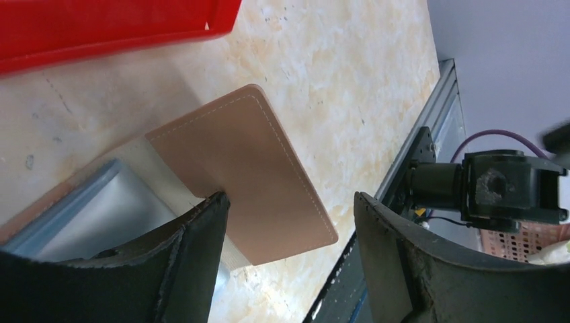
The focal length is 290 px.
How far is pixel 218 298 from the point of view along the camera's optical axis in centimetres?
18.8

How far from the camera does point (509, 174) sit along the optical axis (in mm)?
296

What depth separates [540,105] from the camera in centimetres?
52.7

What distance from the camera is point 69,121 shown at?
0.13 meters

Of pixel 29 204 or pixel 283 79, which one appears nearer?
pixel 29 204

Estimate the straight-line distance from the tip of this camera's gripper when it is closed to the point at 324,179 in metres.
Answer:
0.12

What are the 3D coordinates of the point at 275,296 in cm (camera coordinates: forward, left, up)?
(22.6, 1.1, -10.5)

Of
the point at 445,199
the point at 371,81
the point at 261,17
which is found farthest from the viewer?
the point at 445,199

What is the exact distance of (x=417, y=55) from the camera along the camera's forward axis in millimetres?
431

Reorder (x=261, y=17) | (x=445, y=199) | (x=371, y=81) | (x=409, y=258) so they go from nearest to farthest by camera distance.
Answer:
1. (x=409, y=258)
2. (x=261, y=17)
3. (x=371, y=81)
4. (x=445, y=199)

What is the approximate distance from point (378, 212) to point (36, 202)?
5.54 inches

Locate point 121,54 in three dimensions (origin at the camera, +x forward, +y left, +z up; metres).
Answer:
(0.142, 0.083, 0.053)

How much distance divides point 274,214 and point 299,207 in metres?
0.01

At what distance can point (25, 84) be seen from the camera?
11.7cm

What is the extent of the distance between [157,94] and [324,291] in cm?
22.4

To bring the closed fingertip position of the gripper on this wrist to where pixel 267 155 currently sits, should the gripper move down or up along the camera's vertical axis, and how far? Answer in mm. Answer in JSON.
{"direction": "up", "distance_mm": 22}

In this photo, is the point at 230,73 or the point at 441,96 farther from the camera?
the point at 441,96

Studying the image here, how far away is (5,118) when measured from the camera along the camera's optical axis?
11.3cm

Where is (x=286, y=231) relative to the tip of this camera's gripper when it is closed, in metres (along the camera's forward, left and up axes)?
(0.014, 0.002, -0.020)

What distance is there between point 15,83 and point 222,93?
0.321ft

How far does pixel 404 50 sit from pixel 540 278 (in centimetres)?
41.1

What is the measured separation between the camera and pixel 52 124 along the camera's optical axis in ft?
0.41

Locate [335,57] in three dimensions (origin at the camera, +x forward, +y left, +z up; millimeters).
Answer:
(276, -43, 99)

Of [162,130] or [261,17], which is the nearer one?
[162,130]

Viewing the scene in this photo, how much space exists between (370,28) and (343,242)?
9.30 inches

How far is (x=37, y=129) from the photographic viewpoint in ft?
0.39

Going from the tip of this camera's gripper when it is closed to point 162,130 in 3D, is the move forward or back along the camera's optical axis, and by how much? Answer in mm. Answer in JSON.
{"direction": "back", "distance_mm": 19}
